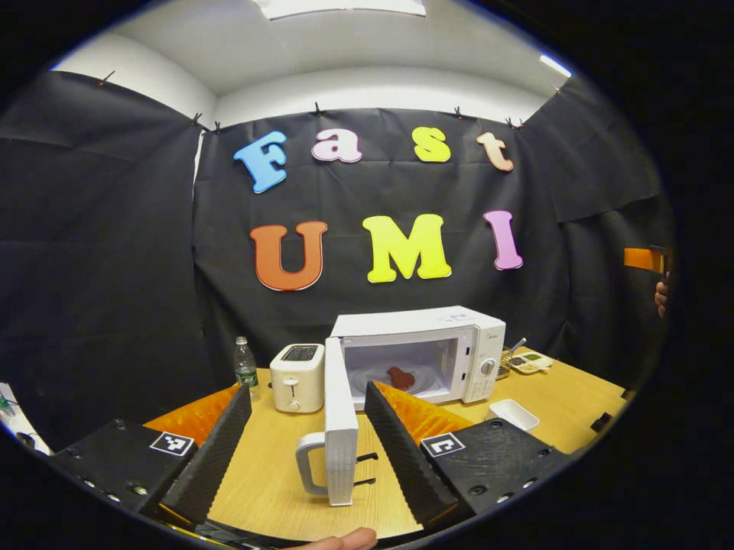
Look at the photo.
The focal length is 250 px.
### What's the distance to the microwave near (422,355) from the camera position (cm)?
About 68.7 cm.

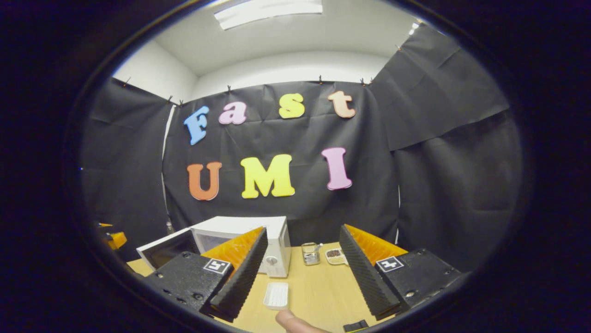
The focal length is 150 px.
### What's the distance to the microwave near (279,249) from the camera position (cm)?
About 45.0 cm.

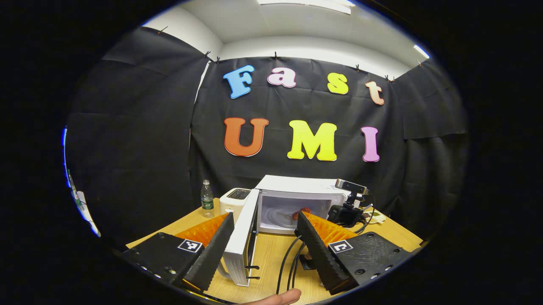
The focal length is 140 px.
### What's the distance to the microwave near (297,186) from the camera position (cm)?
About 52.5 cm.

